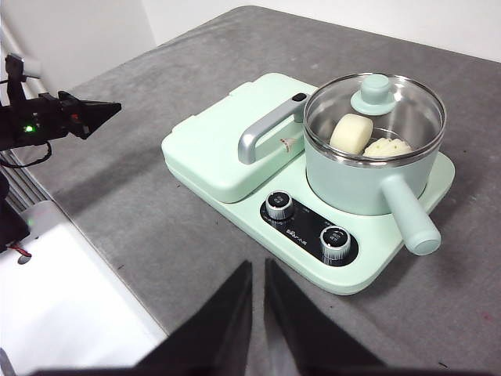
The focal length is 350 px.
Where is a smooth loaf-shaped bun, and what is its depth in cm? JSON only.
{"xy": [350, 137], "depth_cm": 42.1}
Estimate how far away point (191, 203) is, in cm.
54.8
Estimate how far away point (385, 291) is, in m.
0.412
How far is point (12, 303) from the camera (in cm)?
46.4
